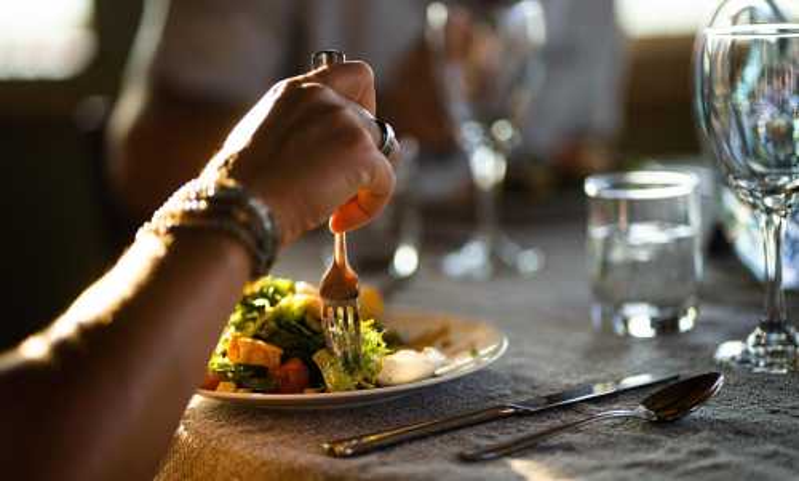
| range to the glass tumbler (centimetres) | 122.6 |
| the fork overall length (centimetres) | 17.8 |
| object width the glass tumbler (centimetres) | 7.6 |
| the white plate located at (x=409, y=326) camera range (centimetres) | 115.5 |
